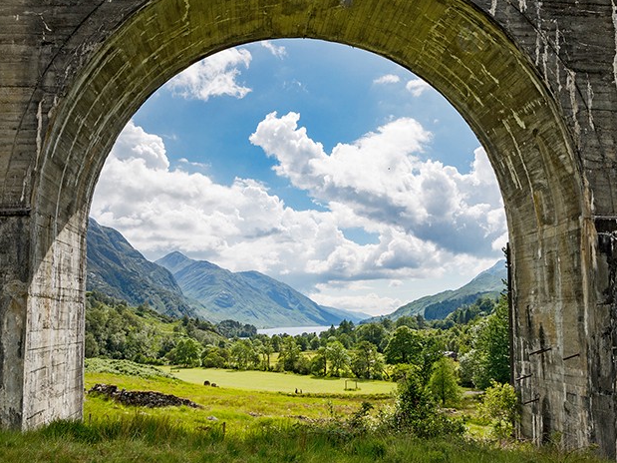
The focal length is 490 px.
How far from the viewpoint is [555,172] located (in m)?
9.53

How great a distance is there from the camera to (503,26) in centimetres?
906

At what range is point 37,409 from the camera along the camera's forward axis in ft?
27.3

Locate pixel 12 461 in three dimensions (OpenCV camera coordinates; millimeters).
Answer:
(-4002, 3108, 6634)

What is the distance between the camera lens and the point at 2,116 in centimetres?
850

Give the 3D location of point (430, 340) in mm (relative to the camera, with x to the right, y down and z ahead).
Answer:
(3829, 3439, 15428)

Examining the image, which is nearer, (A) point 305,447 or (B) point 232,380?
(A) point 305,447

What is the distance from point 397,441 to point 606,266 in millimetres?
4924

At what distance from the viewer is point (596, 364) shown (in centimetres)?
856

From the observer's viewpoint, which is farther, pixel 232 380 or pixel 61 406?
pixel 232 380

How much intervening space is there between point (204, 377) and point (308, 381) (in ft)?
36.5

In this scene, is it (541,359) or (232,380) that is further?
(232,380)

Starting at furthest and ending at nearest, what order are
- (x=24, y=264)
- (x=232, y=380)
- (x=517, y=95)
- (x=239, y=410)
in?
(x=232, y=380) > (x=239, y=410) > (x=517, y=95) > (x=24, y=264)

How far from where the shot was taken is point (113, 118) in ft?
33.1

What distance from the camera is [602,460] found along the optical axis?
27.2 ft

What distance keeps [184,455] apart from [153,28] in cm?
755

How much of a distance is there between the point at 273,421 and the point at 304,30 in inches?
471

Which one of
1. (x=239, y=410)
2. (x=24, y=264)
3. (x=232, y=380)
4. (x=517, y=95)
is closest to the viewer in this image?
(x=24, y=264)

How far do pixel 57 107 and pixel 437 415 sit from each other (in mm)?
9682

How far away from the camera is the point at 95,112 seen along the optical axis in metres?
9.43

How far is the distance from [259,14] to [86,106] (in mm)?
3958

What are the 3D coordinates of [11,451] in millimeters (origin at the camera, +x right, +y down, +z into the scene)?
(-4162, 3081, 6877)

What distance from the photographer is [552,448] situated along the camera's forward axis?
898 centimetres
